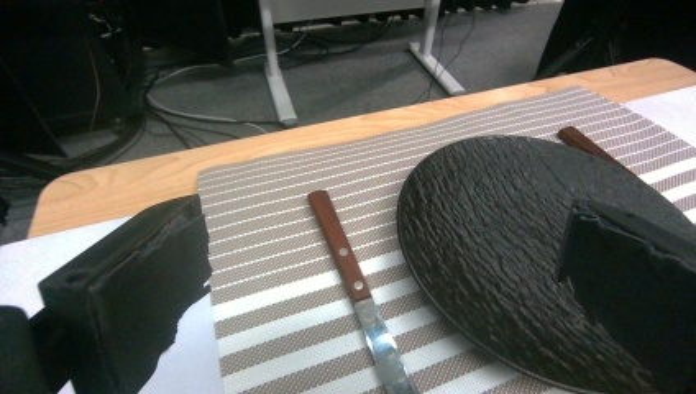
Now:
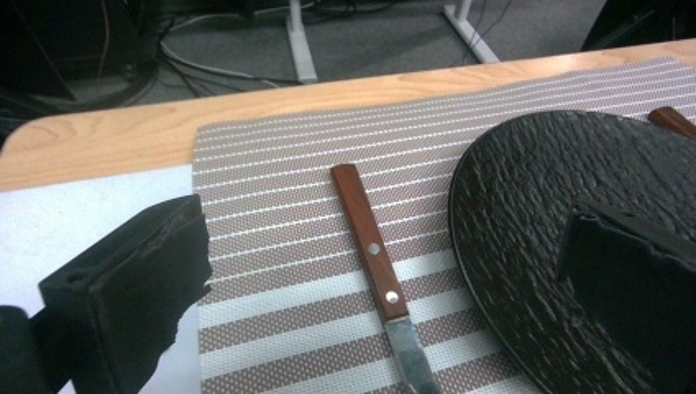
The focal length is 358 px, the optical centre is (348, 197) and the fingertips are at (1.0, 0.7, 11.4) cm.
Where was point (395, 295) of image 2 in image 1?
[360, 283]
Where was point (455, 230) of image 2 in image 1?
[402, 232]
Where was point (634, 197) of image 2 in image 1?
[542, 198]
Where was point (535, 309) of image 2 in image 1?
[465, 284]
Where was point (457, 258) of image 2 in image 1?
[403, 252]
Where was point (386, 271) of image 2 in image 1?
[353, 267]
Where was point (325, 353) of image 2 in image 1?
[311, 330]
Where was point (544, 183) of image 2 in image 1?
[473, 193]
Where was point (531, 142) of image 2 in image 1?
[461, 162]
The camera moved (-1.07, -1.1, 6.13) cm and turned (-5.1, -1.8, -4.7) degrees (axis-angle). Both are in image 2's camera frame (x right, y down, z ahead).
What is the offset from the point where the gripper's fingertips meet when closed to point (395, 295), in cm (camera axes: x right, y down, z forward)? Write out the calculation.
Match in image 1: (360, 283)
Lens distortion: small
With the camera's turn undone = (360, 283) rotated by (5.1, 1.8, 4.7) degrees = (365, 251)
Disparity in y = 251 - 295 = -44 px
Pixels from centre = 251 - 197 = 54 px
Depth = (focal length × move down - pixels from centre × move ahead) / disparity = (358 × (-1.1) - 54 × 6.13) / (-44) = (-393.8 - 331.02) / (-44) = -724.82 / (-44) = 16.5 cm
Right of the camera = (x - centre x) × depth / focal length = (395 - 348) × 16.5 / 358 = 2.2 cm
Down from the camera = (y - centre y) × depth / focal length = (295 - 197) × 16.5 / 358 = 4.5 cm
Offset = (right, down, depth) - fingertips = (2.2, 4.5, 16.5) - (1.0, 0.7, 11.4) = (1.2, 3.8, 5.1) cm
Is that point where the fingertips would close? no
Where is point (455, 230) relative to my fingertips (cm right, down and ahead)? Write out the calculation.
Match in image 1: (402, 232)
Lens distortion: small
With the camera's turn undone = (402, 232) rotated by (5.1, 1.8, 4.7) degrees = (411, 205)
Disparity in x = 411 - 455 = -44 px
Pixels from centre = 411 - 348 = 63 px
Depth = (focal length × move right - pixels from centre × move ahead) / disparity = (358 × (-1.07) - 63 × 6.13) / (-44) = (-383.06 - 386.19) / (-44) = -769.25 / (-44) = 17.5 cm
Right of the camera = (x - centre x) × depth / focal length = (455 - 348) × 17.5 / 358 = 5.2 cm
Down from the camera = (y - centre y) × depth / focal length = (230 - 197) × 17.5 / 358 = 1.6 cm
Offset = (right, down, depth) - fingertips = (5.2, 1.6, 17.5) - (1.0, 0.7, 11.4) = (4.2, 0.9, 6.1) cm
Is that point where the fingertips would close? no
